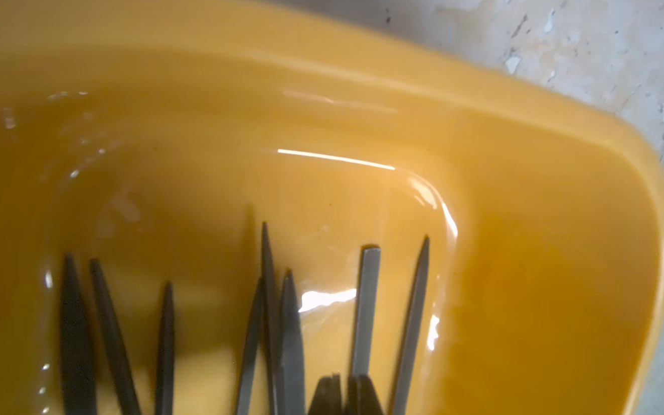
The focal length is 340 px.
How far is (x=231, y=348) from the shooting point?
0.372 ft

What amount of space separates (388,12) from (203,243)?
0.089m

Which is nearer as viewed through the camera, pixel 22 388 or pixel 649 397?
pixel 22 388

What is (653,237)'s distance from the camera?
78 millimetres

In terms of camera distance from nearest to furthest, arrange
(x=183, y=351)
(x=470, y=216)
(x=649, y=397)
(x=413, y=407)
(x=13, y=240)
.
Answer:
1. (x=13, y=240)
2. (x=183, y=351)
3. (x=470, y=216)
4. (x=413, y=407)
5. (x=649, y=397)

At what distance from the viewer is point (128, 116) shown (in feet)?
0.290

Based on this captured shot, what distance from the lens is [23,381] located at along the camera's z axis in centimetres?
9.4

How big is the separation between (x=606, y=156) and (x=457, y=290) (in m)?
0.079

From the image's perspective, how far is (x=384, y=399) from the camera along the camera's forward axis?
0.469 feet

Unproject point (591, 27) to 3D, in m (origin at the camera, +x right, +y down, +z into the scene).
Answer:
(0.116, -0.075, 0.140)

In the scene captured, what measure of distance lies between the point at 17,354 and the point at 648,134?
0.276 metres

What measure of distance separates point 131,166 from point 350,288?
7.7cm

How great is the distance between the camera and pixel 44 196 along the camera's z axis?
86 mm

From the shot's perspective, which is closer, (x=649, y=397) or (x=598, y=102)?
(x=598, y=102)

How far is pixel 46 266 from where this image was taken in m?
0.090

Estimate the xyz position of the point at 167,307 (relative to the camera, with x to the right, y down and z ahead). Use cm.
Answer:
(-4.8, 2.7, 10.3)

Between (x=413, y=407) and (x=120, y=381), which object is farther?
(x=413, y=407)

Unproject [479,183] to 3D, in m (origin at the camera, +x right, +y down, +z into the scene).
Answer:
(0.054, -0.008, 0.118)

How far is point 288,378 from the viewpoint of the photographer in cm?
12.3

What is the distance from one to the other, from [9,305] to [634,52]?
0.833ft

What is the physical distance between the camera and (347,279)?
12.3 centimetres

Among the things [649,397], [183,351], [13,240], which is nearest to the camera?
[13,240]

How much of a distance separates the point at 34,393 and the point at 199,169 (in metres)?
0.069
